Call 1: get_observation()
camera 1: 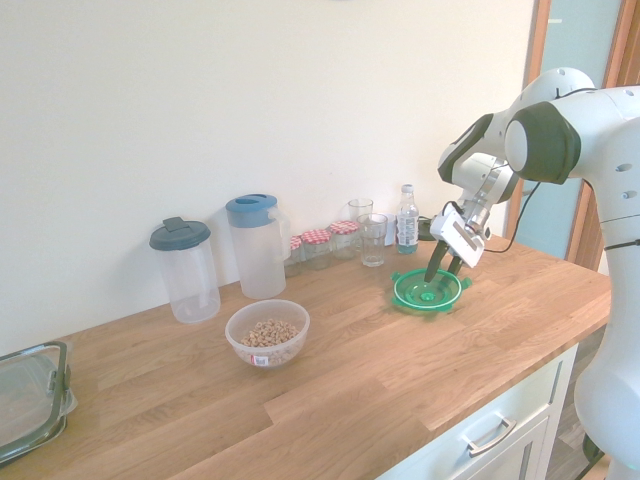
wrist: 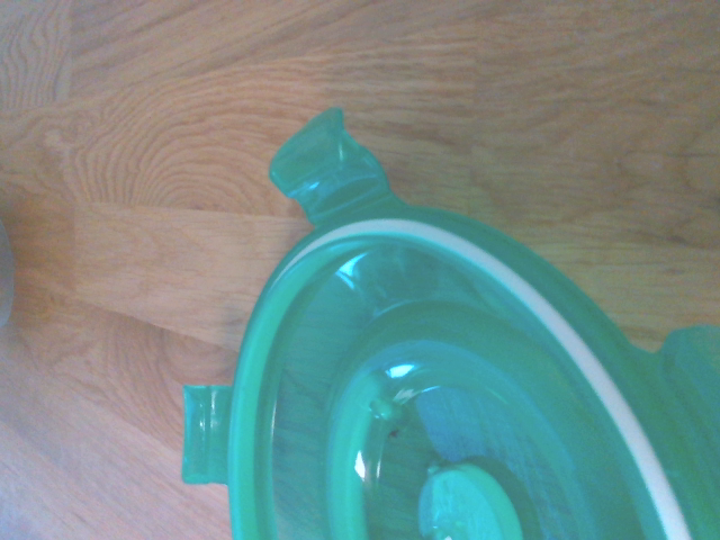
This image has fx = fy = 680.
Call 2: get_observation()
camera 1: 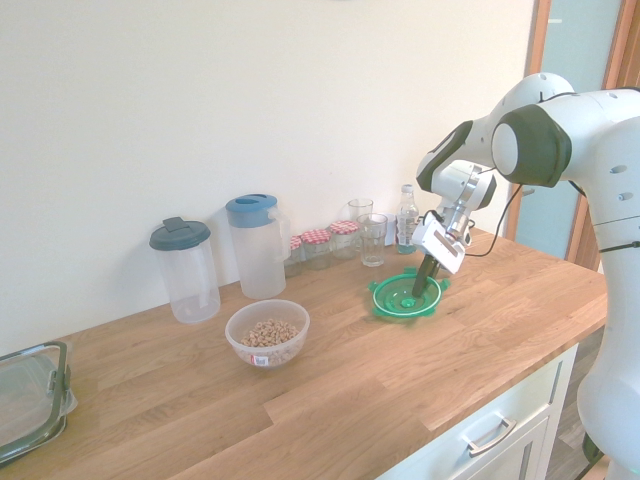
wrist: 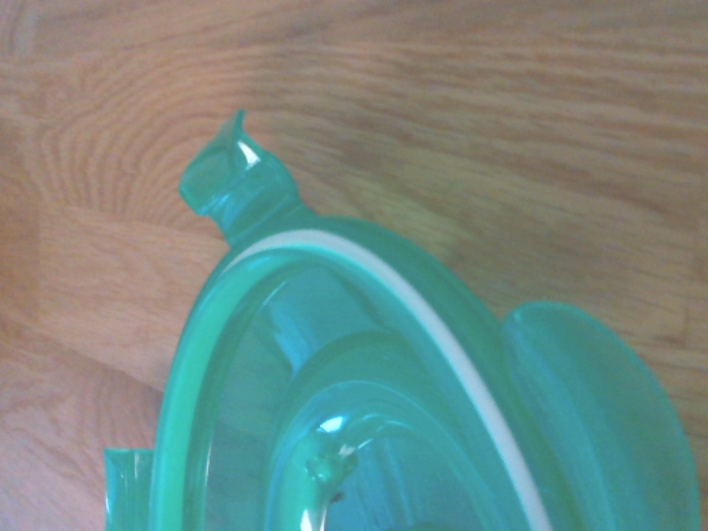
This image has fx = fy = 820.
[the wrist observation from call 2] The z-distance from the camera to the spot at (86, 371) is 294 mm.
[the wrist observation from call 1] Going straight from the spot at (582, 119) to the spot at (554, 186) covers 16 mm.
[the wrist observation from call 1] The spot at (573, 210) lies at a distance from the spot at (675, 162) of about 24 mm.
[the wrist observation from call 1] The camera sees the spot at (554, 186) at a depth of 155 mm.
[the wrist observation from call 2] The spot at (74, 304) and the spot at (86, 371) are 24 mm apart.
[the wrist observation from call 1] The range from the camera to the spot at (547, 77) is 155 mm.
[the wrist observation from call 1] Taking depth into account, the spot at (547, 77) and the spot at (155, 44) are 183 mm apart.
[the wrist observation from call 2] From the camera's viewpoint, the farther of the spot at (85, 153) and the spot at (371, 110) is the spot at (85, 153).
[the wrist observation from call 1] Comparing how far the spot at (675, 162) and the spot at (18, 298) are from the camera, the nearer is the spot at (675, 162).
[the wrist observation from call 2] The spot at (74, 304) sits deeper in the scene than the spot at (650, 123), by 159 mm.
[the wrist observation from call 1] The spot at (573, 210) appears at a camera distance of 153 mm.
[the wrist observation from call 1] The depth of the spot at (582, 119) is 150 mm.
